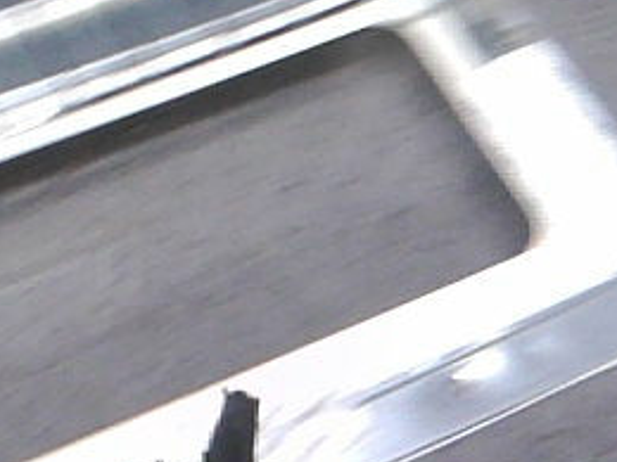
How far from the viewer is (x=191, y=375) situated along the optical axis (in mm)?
343

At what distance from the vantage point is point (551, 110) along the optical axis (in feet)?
1.170

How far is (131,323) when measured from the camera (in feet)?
1.143

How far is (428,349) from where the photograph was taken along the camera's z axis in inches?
12.58

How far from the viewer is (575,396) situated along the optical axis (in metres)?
0.355

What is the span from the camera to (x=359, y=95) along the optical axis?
15.64 inches

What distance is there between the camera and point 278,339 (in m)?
0.352

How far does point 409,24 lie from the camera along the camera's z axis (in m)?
0.372

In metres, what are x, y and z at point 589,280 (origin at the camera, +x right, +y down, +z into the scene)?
(0.079, 0.014, 0.336)

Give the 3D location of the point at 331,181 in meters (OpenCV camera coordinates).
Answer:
(0.007, -0.016, 0.380)

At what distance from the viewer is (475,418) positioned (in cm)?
31.1

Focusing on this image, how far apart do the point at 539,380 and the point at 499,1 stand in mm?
124

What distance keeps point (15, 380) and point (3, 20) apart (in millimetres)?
107

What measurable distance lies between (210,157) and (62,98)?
60mm

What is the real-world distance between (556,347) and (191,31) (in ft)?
0.463

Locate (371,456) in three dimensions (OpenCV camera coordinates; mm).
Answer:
(16, 59, 302)
